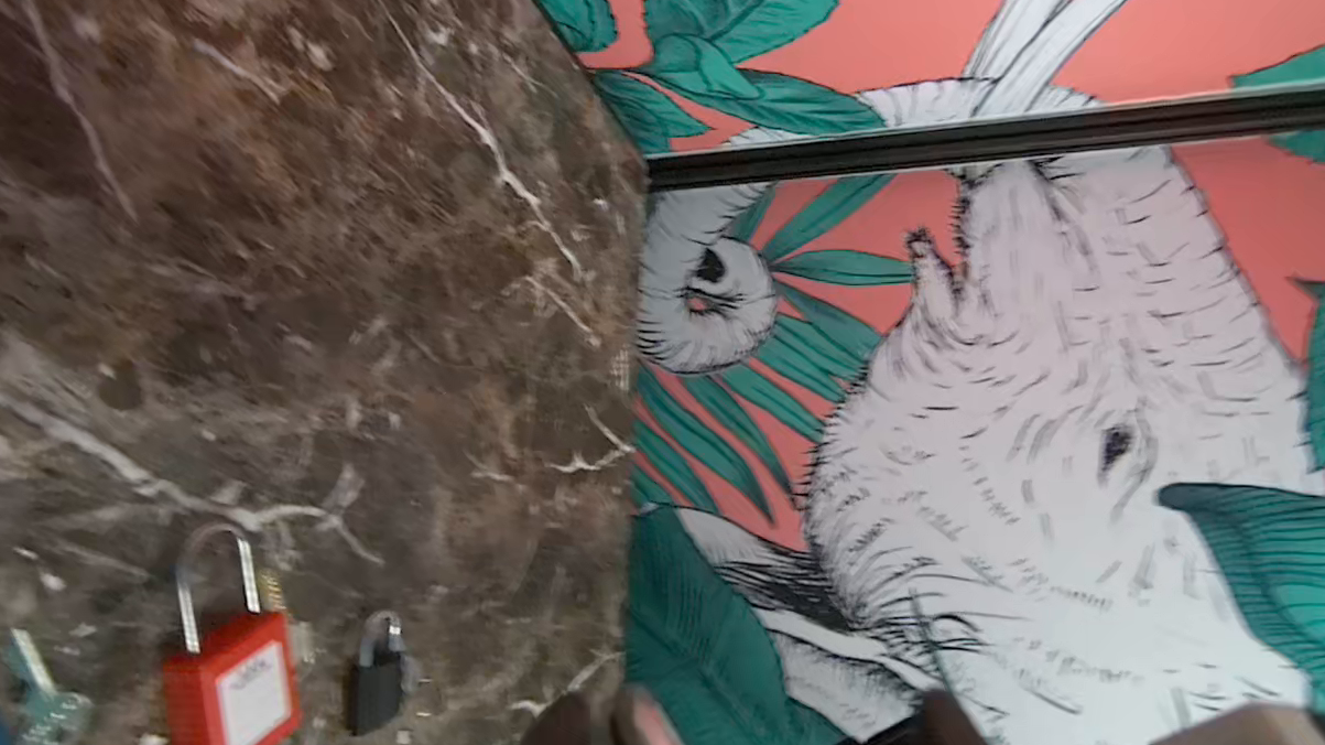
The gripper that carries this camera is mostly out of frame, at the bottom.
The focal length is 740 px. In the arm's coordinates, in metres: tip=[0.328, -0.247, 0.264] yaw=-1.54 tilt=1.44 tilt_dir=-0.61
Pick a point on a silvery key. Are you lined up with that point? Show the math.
Silvery key: pixel (41, 705)
Where the gripper would land, going straight down: left of the image
Gap right in the image: about 0.104 m
Gap up in the image: about 0.003 m
Image right, in the arm's axes = (cos(yaw), sin(yaw)) = (cos(-1.54), sin(-1.54)) = (0.031, -1.000)
Image up, in the arm's axes = (-sin(yaw), cos(yaw)) = (1.000, 0.031)
Move = gap right * image right + gap up * image up = 0.104 * (0.031, -1.000) + 0.003 * (1.000, 0.031) = (0.006, -0.104) m
New position = tip + move = (0.328, -0.247) + (0.006, -0.104) = (0.334, -0.351) m
Length of the move = sqrt(0.006^2 + (-0.104)^2) = 0.104 m
Lined up (within 0.02 m)? 0.104 >= 0.02, so no
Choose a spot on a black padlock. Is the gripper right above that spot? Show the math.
Black padlock: pixel (377, 683)
Where the gripper would land, going straight down: left of the image
Gap right in the image: about 0.250 m
Gap up in the image: about 0.009 m
Image right, in the arm's axes = (cos(yaw), sin(yaw)) = (cos(-1.54), sin(-1.54)) = (0.031, -1.000)
Image up, in the arm's axes = (-sin(yaw), cos(yaw)) = (1.000, 0.031)
Move = gap right * image right + gap up * image up = 0.250 * (0.031, -1.000) + 0.009 * (1.000, 0.031) = (0.017, -0.250) m
New position = tip + move = (0.328, -0.247) + (0.017, -0.250) = (0.345, -0.497) m
Length of the move = sqrt(0.017^2 + (-0.250)^2) = 0.251 m
Lined up (within 0.02 m)? 0.251 >= 0.02, so no
